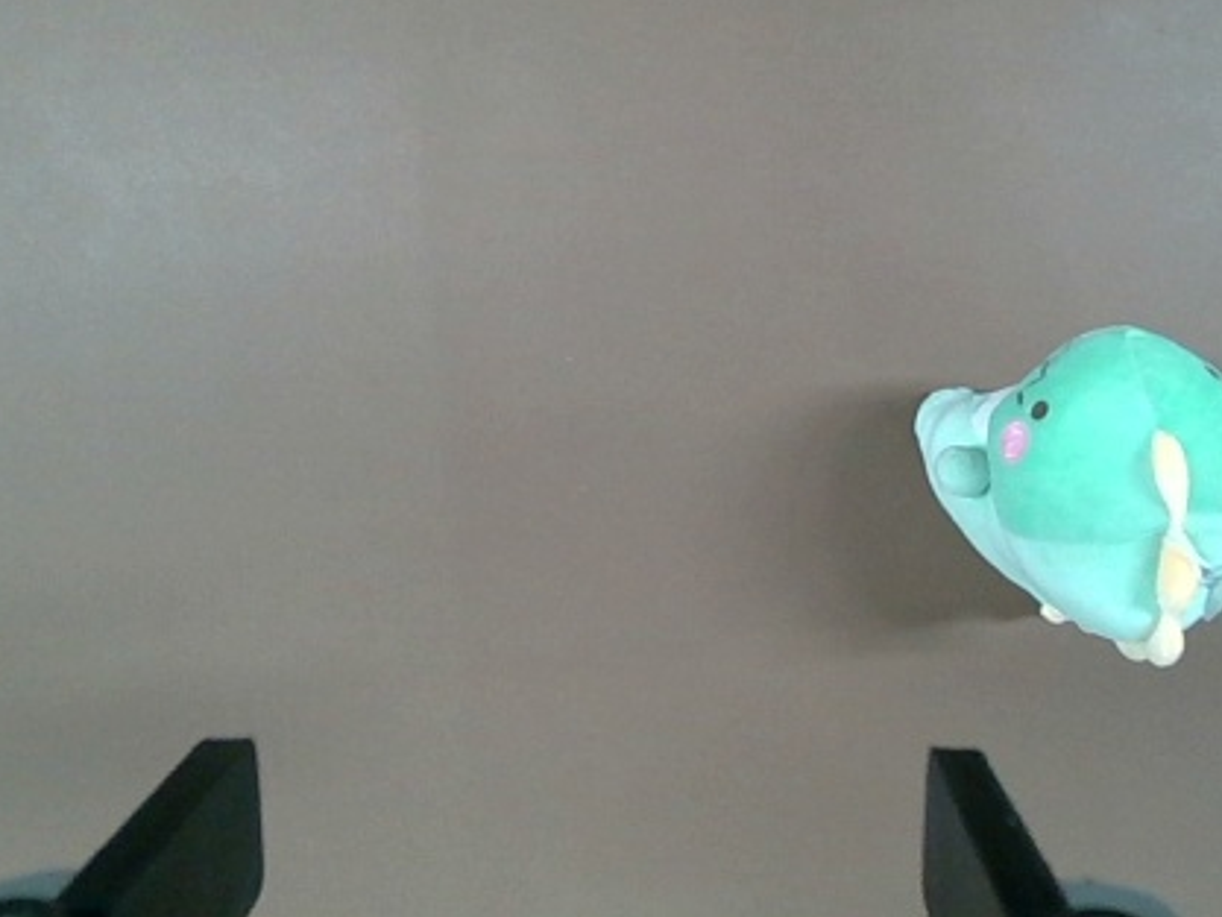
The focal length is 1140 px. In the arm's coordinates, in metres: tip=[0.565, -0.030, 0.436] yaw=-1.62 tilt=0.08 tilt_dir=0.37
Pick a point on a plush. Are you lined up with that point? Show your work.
Plush: at (1103, 476)
Spot straight below the gripper: (677, 437)
Offset right in the picture ~ 0.165 m
Offset up in the picture ~ 0.002 m
Picture right, in the arm's axes = (cos(yaw), sin(yaw)) = (cos(-1.62), sin(-1.62)) = (-0.049, -0.999)
Picture up, in the arm's axes = (-sin(yaw), cos(yaw)) = (0.999, -0.049)
Move = offset right * picture right + offset up * picture up = 0.165 * (-0.049, -0.999) + 0.002 * (0.999, -0.049) = (-0.006, -0.165) m
Target = tip + move = (0.565, -0.030) + (-0.006, -0.165) = (0.559, -0.195) m
Distance to move = sqrt((-0.006)**2 + (-0.165)**2) = 0.165 m
Lined up (within 0.02 m)? 0.165 >= 0.02, so no
